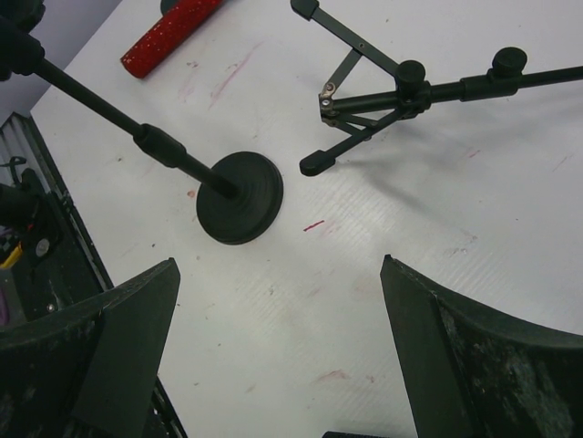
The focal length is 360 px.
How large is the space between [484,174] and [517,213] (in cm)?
4.4

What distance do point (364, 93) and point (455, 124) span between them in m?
0.103

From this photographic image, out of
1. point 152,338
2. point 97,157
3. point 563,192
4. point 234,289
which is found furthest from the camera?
point 97,157

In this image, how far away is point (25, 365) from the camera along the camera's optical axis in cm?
6.5

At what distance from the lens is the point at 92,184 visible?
0.546m

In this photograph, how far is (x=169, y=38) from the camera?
537 mm

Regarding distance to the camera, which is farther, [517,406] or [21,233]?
[21,233]

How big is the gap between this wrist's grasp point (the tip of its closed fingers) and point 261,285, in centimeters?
22.8

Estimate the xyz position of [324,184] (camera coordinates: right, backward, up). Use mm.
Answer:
(32, -375, 38)

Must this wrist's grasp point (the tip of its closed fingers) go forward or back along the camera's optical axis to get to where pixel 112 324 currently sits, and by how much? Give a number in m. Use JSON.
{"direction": "back", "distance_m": 0.054}

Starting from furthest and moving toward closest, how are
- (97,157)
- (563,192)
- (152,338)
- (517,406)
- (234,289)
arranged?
(97,157) > (234,289) > (563,192) > (152,338) > (517,406)

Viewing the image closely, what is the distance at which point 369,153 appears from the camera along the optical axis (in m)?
0.365

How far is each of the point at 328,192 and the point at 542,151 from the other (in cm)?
19.0

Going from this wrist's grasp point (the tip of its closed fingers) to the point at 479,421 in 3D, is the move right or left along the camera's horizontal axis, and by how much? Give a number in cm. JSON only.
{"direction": "right", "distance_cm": 4.5}

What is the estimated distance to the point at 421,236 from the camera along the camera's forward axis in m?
0.318

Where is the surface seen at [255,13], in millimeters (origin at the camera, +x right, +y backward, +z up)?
(-55, -506, 296)

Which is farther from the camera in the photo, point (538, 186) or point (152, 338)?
point (538, 186)

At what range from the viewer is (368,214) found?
0.345m

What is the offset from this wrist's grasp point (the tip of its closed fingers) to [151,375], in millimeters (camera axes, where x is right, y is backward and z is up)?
(-42, 29, -33)

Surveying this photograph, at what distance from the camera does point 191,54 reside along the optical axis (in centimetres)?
54.0

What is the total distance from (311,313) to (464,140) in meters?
0.214

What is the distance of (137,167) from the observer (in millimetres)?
513

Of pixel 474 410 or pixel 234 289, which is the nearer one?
pixel 474 410

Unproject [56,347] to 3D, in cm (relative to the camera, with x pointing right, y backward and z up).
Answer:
(-4.9, -7.3, -2.6)

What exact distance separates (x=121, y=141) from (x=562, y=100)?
1.813 feet

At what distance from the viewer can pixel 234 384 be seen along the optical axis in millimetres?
350

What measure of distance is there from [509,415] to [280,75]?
0.446 m
